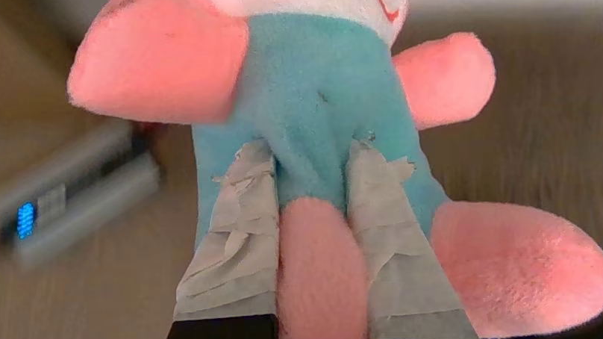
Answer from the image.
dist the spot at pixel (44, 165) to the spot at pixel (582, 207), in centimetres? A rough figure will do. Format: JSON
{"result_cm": 80}
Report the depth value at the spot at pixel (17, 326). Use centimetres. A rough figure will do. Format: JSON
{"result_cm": 63}
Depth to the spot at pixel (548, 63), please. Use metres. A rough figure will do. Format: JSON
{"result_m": 0.80}
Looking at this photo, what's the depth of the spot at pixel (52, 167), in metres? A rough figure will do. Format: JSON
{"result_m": 0.62}
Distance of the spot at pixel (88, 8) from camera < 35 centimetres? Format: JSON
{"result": false}
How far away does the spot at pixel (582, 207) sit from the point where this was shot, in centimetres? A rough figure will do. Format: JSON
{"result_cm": 78}
